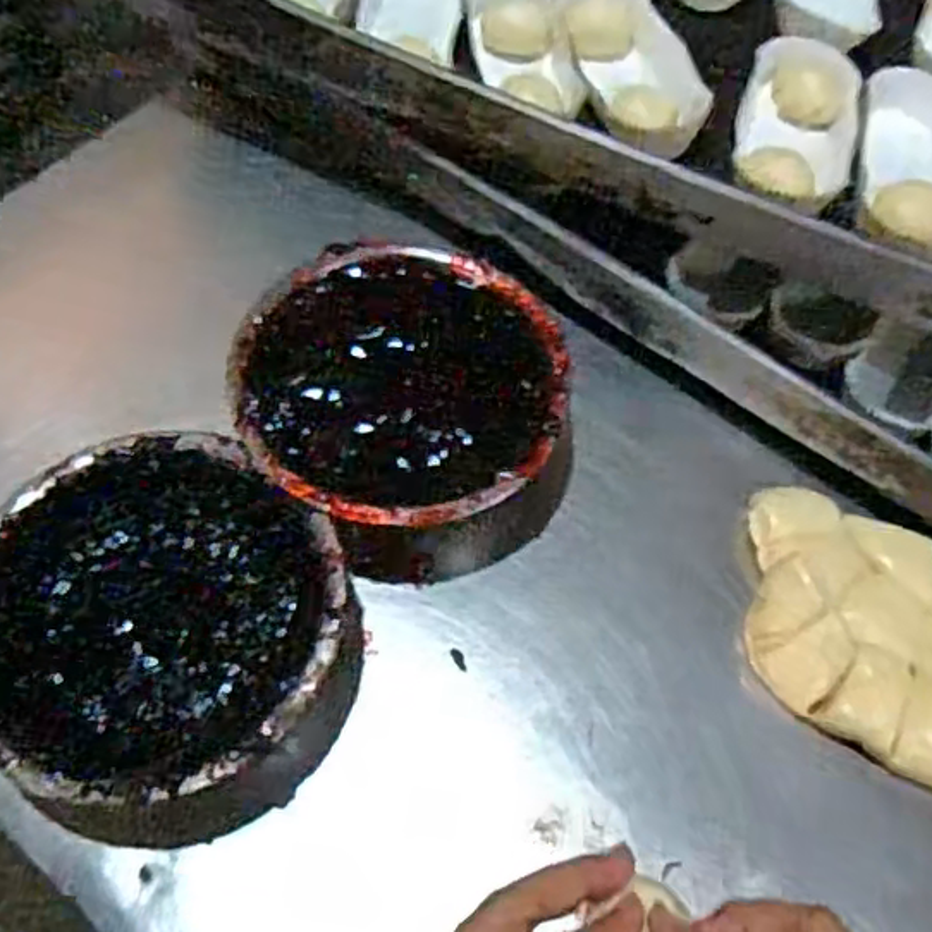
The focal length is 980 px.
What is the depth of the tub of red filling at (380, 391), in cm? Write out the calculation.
Edge pixels: (229, 408), (569, 408)
Actual span ≈ 19.8 cm
Span in pixels = 569 - 229 = 340 px
Distance = focal length × actual span / span in pixels = 980 × 19.8 / 340 = 57.1 cm
